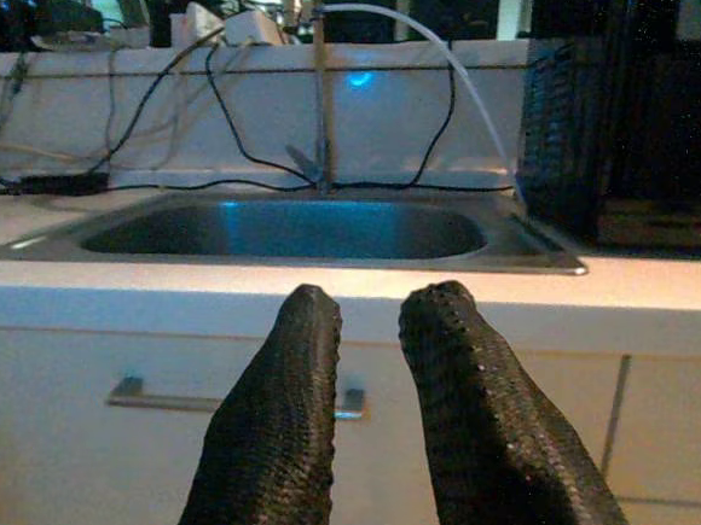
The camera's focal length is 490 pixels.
<question>Tell me the distance from the viewpoint to the point at column 351, row 39. Tell me briefly.</question>
<answer>The camera is separated from the point at column 351, row 39 by 78.4 cm.</answer>
<question>Quick one: depth of the point at column 349, row 144? Tell me briefly.</question>
<answer>The point at column 349, row 144 sits 83.0 cm from the camera.</answer>
<question>Please tell me the depth of the point at column 459, row 175 as seen from the camera. Tell me briefly.</question>
<answer>The point at column 459, row 175 appears at a camera distance of 82.3 cm.</answer>
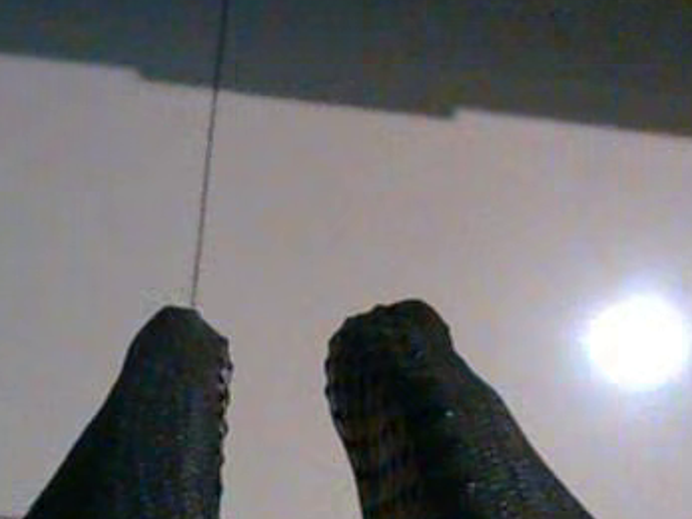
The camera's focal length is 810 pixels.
<question>Tell me the distance from the viewpoint to the point at column 481, row 140. Tell me briefly.</question>
<answer>The camera is separated from the point at column 481, row 140 by 72.8 cm.</answer>
<question>Quick one: depth of the point at column 439, row 330? Tell me briefly.</question>
<answer>The point at column 439, row 330 sits 9.1 cm from the camera.</answer>
<question>Please tell me the depth of the point at column 92, row 104 as seen from the camera. Tell me briefly.</question>
<answer>The point at column 92, row 104 appears at a camera distance of 67.1 cm.</answer>
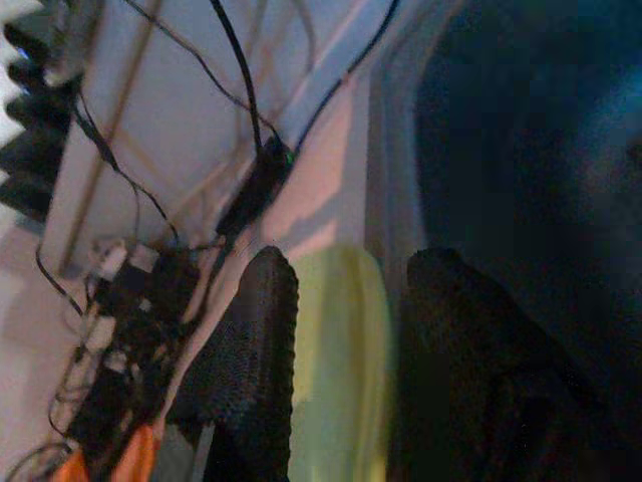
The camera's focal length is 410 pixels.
<question>Tell me the distance from the viewpoint to the point at column 600, row 112. Tell me briefly.</question>
<answer>The camera is separated from the point at column 600, row 112 by 30.2 cm.</answer>
<question>Quick one: depth of the point at column 367, row 175? Tell me briefly.</question>
<answer>The point at column 367, row 175 sits 25.3 cm from the camera.</answer>
<question>Please tell me the depth of the point at column 415, row 86 as seen from the camera. Tell me briefly.</question>
<answer>The point at column 415, row 86 appears at a camera distance of 27.2 cm.</answer>
